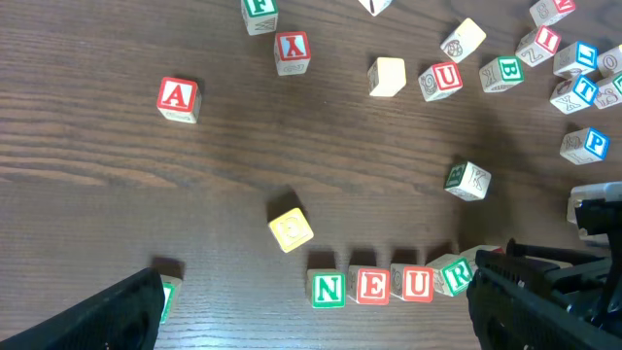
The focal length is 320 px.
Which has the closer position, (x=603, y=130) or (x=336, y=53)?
(x=336, y=53)

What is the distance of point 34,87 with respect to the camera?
0.933ft

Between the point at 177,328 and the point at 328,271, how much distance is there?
142 millimetres

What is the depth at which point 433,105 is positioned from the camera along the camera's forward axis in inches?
14.23

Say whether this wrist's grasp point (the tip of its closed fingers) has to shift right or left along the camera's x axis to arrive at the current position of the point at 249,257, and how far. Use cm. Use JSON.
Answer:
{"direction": "left", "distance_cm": 5.9}

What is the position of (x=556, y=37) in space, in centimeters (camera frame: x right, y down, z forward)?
(29.0, -16.5, 37.2)

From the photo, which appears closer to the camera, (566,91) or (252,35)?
(252,35)

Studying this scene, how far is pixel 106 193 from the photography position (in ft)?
0.93

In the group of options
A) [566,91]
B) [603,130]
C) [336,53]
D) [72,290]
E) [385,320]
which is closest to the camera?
[72,290]

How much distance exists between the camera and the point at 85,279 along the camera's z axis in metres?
0.27

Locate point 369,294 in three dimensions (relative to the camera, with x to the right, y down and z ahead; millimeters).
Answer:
(51, 106, 283)

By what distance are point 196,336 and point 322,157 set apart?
0.20 meters

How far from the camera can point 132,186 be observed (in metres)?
0.29

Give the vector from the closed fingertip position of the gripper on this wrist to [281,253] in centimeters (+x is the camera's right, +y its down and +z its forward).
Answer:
(-3.0, 4.1, 20.8)

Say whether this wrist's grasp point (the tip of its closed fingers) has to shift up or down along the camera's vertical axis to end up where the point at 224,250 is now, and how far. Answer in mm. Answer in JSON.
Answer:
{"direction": "down", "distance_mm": 36}

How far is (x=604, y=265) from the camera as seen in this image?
0.23 metres

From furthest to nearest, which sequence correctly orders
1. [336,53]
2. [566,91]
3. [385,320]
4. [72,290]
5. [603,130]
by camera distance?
[603,130] > [566,91] > [336,53] > [385,320] > [72,290]

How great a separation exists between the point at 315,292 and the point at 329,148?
0.465 feet

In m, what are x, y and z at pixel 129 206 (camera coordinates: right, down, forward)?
(-0.167, 0.028, 0.284)

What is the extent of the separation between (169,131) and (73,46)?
0.399ft

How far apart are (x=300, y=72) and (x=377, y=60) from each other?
80 mm

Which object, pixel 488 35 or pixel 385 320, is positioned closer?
pixel 385 320

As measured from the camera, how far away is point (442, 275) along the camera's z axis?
0.978ft

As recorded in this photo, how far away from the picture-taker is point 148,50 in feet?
1.01

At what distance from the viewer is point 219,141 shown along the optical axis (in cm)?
30.9

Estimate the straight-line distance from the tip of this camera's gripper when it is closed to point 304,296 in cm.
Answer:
22.2

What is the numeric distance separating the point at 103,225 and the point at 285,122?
0.629 feet
